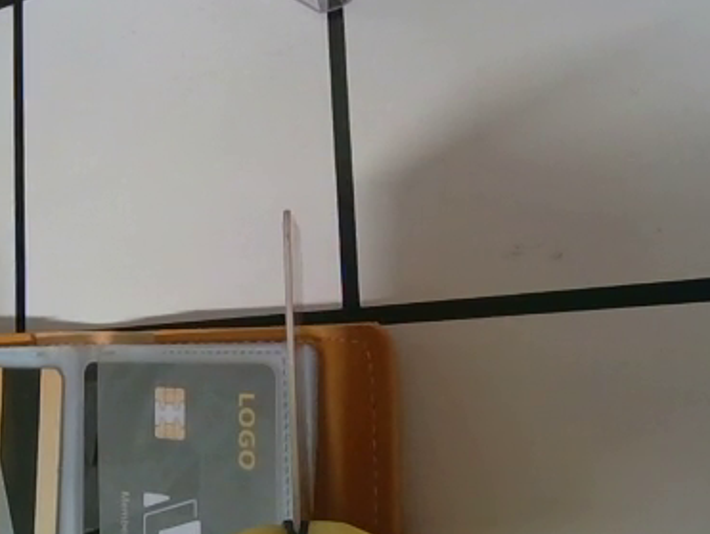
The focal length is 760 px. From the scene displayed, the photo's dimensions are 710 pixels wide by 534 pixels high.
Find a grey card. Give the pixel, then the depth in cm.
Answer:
(173, 466), 15.8 cm

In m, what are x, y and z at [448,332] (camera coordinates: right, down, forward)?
(0.018, 0.013, 0.150)

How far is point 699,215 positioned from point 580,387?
0.036 metres

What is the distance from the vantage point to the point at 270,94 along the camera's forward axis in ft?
0.566

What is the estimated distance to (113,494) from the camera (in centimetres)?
16.5

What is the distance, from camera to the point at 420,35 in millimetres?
159

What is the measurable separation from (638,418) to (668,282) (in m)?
0.024

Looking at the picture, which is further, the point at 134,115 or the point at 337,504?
the point at 134,115

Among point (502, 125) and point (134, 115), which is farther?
point (134, 115)

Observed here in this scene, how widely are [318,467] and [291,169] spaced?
0.065 m

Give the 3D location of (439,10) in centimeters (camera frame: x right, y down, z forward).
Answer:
(1.7, -5.2, 15.7)

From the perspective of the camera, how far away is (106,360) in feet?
0.558

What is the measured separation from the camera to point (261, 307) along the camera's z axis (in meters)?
0.169

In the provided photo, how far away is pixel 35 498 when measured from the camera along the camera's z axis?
6.92 inches

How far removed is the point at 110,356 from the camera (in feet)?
0.556

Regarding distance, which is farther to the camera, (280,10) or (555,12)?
(280,10)

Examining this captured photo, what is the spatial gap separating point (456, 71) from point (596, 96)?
2.8cm

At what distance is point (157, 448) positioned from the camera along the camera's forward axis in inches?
6.31
